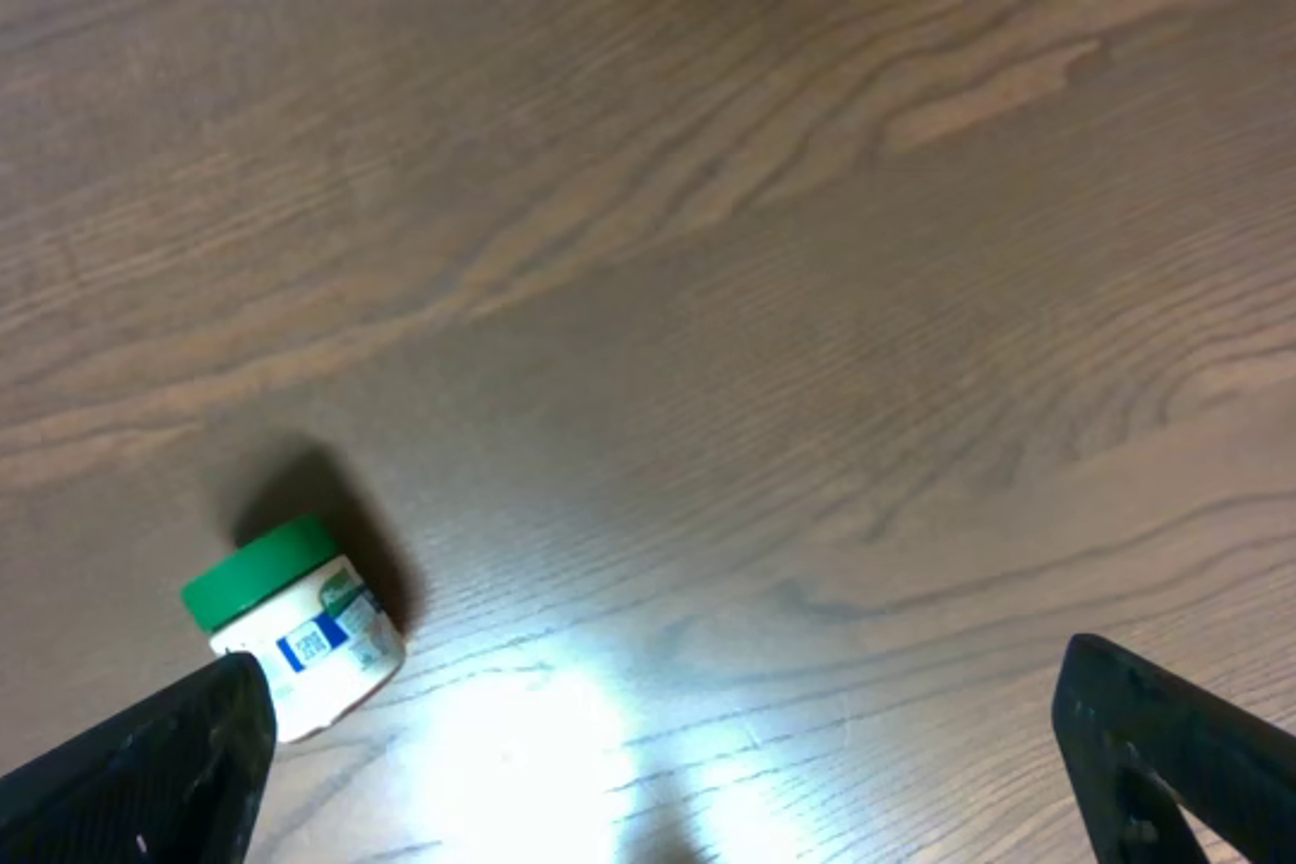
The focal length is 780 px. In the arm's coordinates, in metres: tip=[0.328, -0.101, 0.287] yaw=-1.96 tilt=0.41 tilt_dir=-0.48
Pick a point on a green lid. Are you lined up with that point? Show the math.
Green lid: pixel (253, 574)
Spot straight below the gripper: (628, 485)
Offset right in the picture ≈ -0.158 m
Offset up in the picture ≈ -0.033 m
Picture right, in the arm's axes = (cos(yaw), sin(yaw)) = (cos(-1.96), sin(-1.96)) = (-0.379, -0.925)
Picture up, in the arm's axes = (-sin(yaw), cos(yaw)) = (0.925, -0.379)
Move = offset right * picture right + offset up * picture up = -0.158 * (-0.379, -0.925) + (-0.033) * (0.925, -0.379) = (0.029, 0.159) m
Target = tip + move = (0.328, -0.101) + (0.029, 0.159) = (0.357, 0.058) m
Distance to move = sqrt(0.029^2 + 0.159^2) = 0.162 m
Lined up (within 0.02 m)? 0.162 >= 0.02, so no
